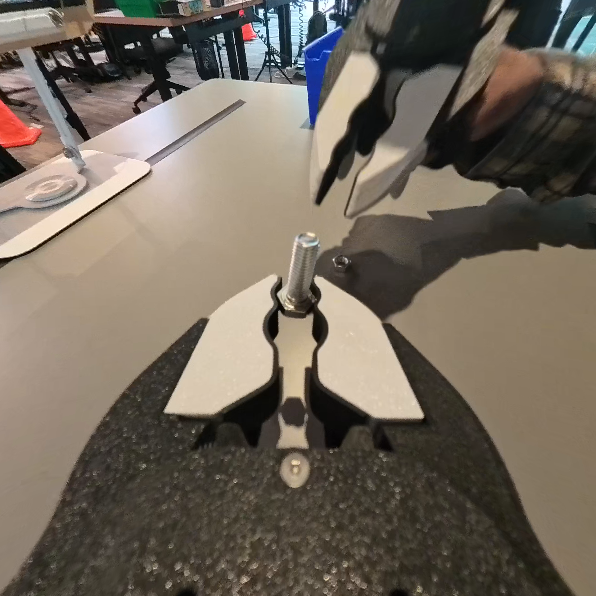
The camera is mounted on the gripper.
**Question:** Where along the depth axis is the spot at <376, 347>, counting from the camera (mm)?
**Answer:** 84 millimeters.

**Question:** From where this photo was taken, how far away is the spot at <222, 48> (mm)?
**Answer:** 3882 millimeters.

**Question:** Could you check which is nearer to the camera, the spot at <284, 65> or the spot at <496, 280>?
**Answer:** The spot at <496, 280>.

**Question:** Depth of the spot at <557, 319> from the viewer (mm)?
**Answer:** 213 millimeters.

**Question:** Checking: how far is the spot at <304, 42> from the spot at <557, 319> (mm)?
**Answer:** 5248 millimeters.

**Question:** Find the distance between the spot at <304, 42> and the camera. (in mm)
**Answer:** 3764 millimeters.

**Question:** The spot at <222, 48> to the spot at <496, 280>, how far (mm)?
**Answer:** 5479 millimeters.

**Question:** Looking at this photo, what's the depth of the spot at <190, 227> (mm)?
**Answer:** 300 millimeters.

